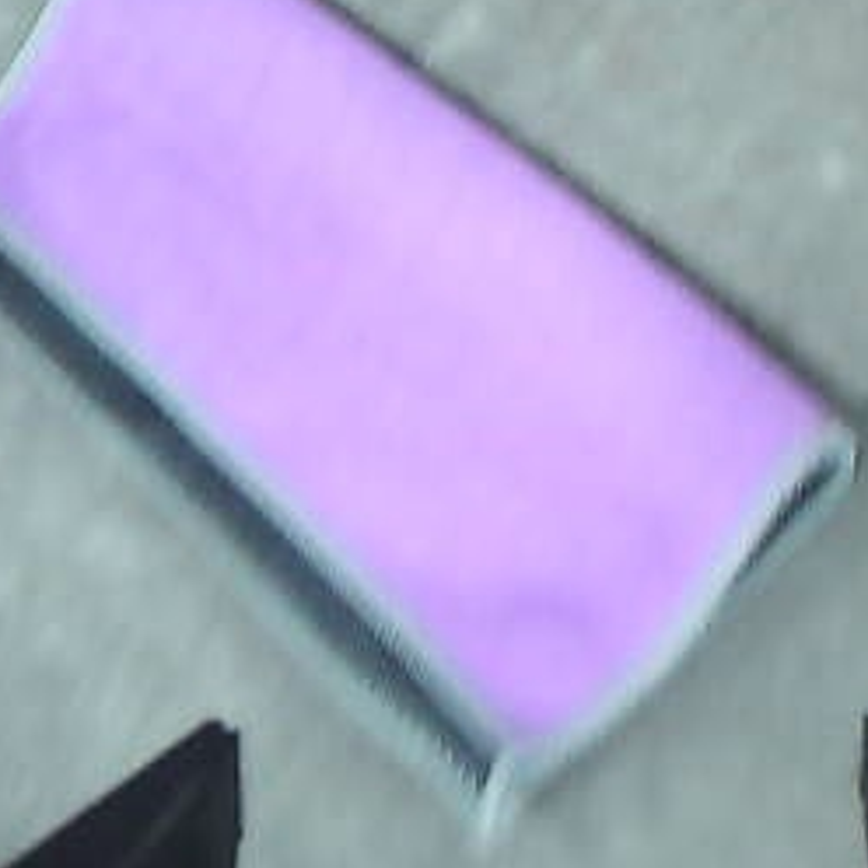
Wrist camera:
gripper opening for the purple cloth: 10 cm
